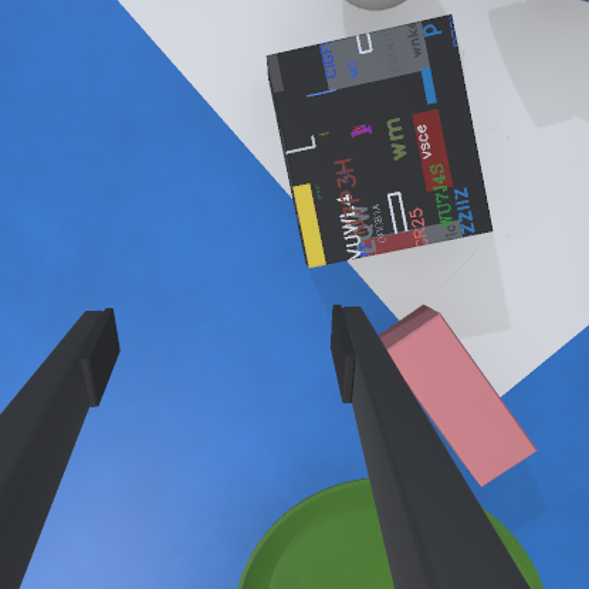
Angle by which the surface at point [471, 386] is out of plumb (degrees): 90
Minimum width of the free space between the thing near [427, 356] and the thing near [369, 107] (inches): 1
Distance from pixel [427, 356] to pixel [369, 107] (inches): 4
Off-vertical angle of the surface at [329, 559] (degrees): 90
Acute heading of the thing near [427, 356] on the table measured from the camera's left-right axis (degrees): 55
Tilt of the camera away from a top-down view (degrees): 8
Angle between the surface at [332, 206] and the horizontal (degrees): 0
